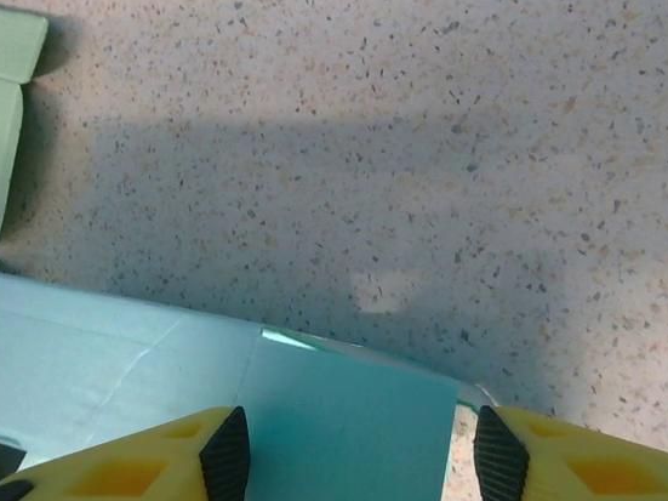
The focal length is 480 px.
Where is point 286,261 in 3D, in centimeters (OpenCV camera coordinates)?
(-2.1, 0.5, 21.9)

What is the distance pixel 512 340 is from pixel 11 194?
291mm

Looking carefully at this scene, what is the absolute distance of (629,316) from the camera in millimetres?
166

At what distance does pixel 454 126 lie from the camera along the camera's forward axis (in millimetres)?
195

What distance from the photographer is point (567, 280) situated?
174 mm

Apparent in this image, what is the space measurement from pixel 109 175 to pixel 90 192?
1.6 centimetres

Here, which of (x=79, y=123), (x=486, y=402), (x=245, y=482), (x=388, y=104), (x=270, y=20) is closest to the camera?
(x=245, y=482)

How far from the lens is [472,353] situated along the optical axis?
18.6 centimetres

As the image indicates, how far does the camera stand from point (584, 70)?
0.582 feet

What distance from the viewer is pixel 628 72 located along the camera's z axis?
172 millimetres

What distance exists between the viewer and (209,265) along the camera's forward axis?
0.234 m

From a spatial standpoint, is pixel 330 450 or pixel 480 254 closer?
pixel 330 450

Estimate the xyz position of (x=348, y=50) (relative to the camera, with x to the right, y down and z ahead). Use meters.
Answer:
(0.007, -0.090, 0.215)

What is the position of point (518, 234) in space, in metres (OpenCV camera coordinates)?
(0.072, -0.006, 0.182)

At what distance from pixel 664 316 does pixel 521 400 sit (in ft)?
0.194

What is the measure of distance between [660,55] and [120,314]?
20.1 cm

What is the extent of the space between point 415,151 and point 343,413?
130mm

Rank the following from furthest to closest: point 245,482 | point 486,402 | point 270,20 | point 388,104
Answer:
1. point 270,20
2. point 388,104
3. point 486,402
4. point 245,482

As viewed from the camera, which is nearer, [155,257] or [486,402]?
[486,402]

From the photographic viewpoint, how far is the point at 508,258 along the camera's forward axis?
7.21 inches

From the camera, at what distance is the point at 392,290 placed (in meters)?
0.199

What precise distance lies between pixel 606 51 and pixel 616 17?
1.3 cm

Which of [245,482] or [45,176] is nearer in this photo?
[245,482]
